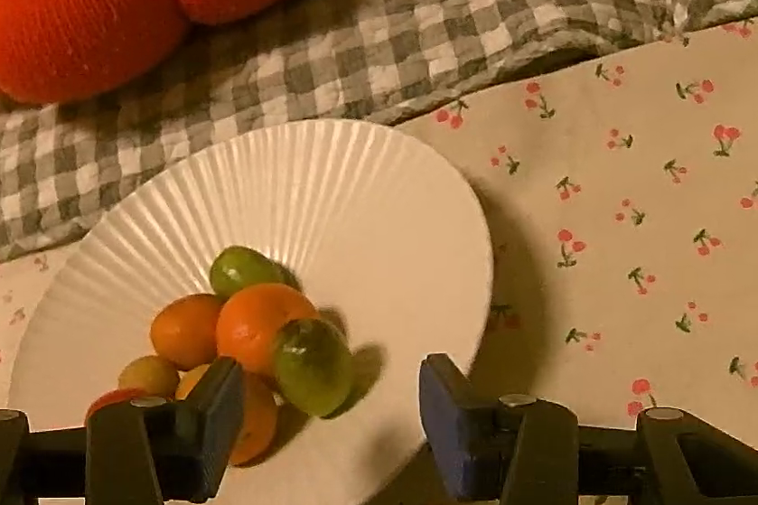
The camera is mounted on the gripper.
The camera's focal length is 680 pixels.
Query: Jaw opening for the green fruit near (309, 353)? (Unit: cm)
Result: 2.6 cm.
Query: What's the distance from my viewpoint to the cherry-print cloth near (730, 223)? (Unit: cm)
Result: 23.3 cm.
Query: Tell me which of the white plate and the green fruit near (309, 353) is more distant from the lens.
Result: The white plate.
